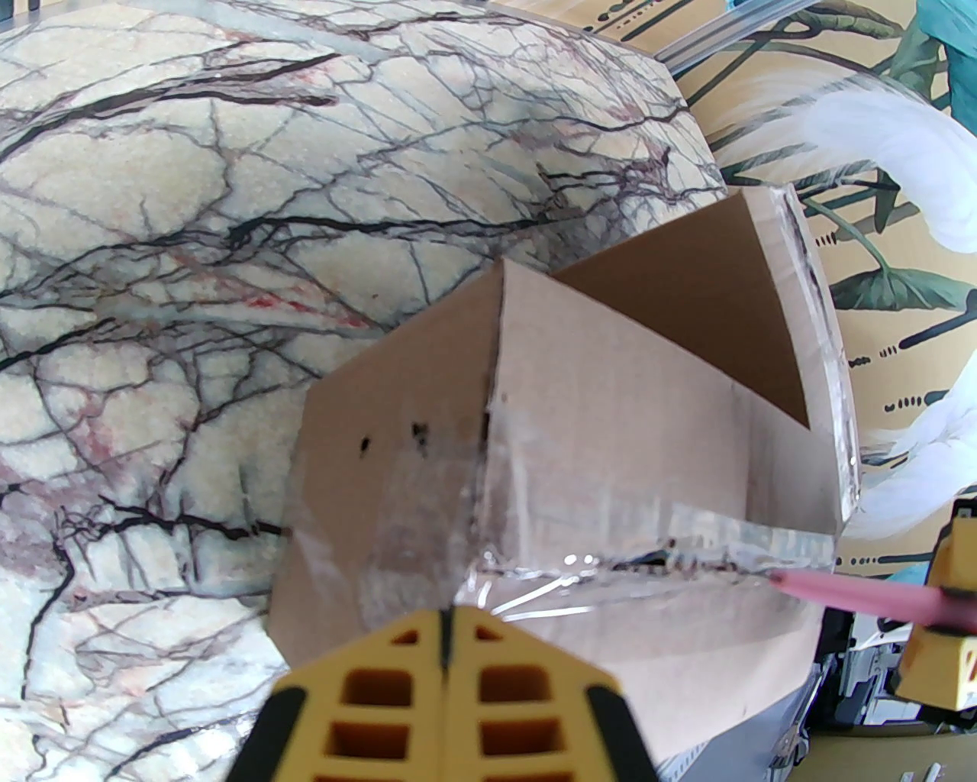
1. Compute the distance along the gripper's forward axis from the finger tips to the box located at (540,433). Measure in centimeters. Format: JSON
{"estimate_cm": 2.6}
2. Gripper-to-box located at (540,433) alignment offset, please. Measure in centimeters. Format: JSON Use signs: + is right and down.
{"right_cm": 2.7, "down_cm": -2.4}
